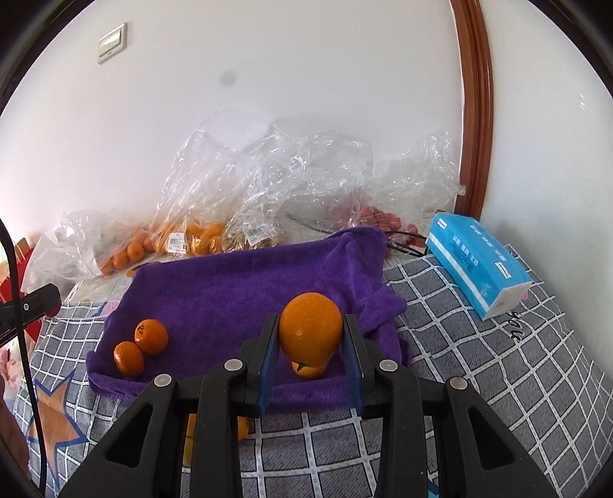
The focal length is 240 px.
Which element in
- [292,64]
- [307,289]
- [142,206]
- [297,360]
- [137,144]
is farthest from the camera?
[142,206]

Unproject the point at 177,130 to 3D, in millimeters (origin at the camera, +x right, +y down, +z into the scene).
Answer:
(-264, -261, 362)

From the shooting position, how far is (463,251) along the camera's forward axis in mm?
254

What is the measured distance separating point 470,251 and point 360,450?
0.807 ft

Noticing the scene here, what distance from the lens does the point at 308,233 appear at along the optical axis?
0.373 m

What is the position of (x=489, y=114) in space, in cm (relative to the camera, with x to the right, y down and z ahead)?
(39.4, -32.4, 33.2)

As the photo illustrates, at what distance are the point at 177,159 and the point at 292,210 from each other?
222 mm

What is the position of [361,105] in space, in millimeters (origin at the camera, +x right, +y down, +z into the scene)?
(99, -305, 381)

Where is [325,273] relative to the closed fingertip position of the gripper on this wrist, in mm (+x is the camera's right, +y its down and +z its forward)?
(19, -20, 186)

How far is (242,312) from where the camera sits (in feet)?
0.897

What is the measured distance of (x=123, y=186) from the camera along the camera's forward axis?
39.8cm

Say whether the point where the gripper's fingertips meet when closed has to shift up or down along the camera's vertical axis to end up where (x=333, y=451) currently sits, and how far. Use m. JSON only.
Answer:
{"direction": "down", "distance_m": 0.115}

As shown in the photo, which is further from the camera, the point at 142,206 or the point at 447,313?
the point at 142,206

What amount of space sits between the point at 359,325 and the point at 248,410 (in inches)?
6.81

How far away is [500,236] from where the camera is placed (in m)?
0.414

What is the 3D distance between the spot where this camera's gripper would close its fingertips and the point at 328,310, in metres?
0.027

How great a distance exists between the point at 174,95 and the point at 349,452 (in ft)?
1.939

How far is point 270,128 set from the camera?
391 mm

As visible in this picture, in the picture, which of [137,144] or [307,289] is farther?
[137,144]

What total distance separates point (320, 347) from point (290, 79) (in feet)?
1.470

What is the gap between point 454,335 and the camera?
21.0 cm

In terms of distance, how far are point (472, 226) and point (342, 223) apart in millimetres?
201

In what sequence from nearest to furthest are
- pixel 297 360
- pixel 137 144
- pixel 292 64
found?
pixel 297 360
pixel 292 64
pixel 137 144

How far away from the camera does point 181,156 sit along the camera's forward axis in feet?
1.071

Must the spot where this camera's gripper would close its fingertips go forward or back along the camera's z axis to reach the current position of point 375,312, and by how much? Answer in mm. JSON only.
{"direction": "forward", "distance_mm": 87}

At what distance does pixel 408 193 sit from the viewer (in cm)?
39.9

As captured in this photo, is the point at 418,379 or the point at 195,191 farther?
the point at 195,191
